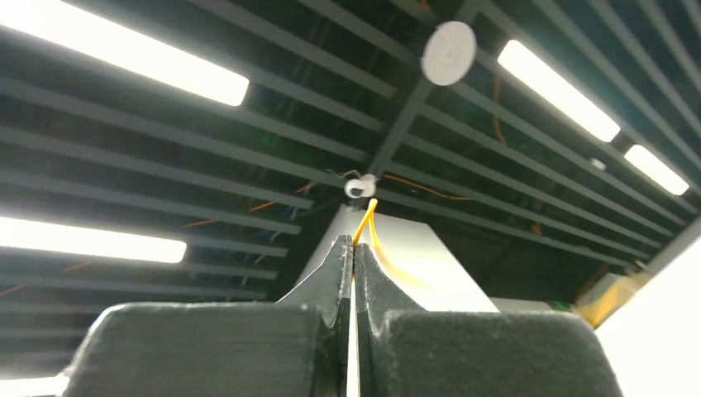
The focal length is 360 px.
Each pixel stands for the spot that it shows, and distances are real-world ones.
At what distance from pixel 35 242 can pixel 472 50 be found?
171.1 cm

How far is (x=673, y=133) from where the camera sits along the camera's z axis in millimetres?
2361

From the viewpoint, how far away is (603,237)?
2.896 metres

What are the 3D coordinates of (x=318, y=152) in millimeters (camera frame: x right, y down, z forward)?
(-157, -204, 1470)

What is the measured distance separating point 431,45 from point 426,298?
918 millimetres

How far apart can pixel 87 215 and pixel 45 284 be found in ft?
1.072

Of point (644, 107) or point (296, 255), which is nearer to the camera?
point (296, 255)

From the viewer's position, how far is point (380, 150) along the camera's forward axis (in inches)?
57.83

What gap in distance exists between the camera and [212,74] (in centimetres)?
111.0

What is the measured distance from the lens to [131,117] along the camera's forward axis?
43.43 inches

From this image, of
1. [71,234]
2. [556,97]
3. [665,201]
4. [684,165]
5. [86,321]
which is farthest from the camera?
[665,201]

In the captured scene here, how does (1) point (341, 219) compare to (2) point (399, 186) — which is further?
(2) point (399, 186)

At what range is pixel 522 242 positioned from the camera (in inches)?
98.45

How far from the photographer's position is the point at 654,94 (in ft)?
6.791

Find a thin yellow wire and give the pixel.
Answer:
[366, 220]

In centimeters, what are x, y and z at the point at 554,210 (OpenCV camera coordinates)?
(135.4, 5.7, 243.2)

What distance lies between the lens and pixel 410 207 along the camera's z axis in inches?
72.31

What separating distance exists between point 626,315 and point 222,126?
1246 mm
